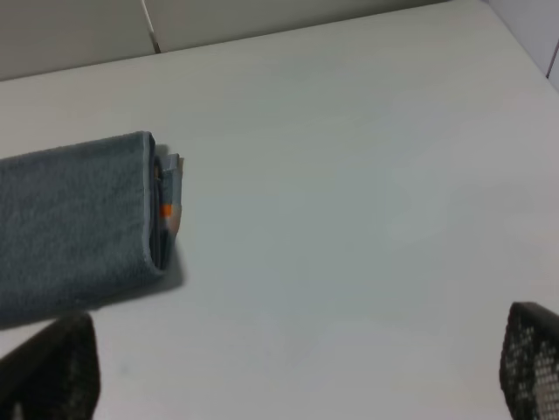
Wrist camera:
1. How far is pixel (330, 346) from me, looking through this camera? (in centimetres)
39.0 centimetres
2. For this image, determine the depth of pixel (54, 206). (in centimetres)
48.4 centimetres
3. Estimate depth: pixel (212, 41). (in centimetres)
66.5 centimetres
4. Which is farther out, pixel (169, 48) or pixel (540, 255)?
pixel (169, 48)
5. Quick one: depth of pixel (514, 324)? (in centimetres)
10.7 centimetres
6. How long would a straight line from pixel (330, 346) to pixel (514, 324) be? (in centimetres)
29.3 centimetres
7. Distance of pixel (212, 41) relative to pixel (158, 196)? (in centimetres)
26.0 centimetres
